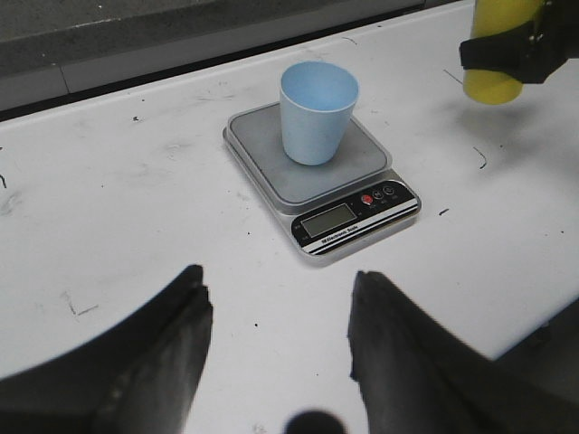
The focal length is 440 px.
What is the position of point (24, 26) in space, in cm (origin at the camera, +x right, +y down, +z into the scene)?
(-28.3, -18.2, 47.7)

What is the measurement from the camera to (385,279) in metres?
0.11

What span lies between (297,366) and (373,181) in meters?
0.20

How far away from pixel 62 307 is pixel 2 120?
27.6cm

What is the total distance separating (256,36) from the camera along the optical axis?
0.63 meters

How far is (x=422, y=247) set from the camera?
0.45 metres

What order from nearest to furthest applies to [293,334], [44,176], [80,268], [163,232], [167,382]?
[167,382] < [293,334] < [80,268] < [163,232] < [44,176]

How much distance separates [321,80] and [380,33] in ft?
1.07

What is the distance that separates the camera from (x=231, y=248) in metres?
0.43

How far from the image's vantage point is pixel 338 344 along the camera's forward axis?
0.38 m

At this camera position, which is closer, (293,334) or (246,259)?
(293,334)

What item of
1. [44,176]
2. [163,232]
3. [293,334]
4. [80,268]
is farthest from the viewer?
[44,176]

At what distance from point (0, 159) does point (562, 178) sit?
0.64m

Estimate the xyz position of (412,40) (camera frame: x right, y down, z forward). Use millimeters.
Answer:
(193, -249, 709)

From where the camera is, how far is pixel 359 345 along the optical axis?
0.373 ft

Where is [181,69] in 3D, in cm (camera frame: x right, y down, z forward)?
(-14.9, -17.5, 60.9)

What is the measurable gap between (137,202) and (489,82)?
1.297 feet

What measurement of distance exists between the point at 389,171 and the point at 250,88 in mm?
230

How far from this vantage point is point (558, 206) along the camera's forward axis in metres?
0.50

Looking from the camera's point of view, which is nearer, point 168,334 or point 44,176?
point 168,334

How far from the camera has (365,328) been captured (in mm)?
110

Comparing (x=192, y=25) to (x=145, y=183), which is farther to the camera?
(x=192, y=25)

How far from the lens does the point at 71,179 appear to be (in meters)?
0.47
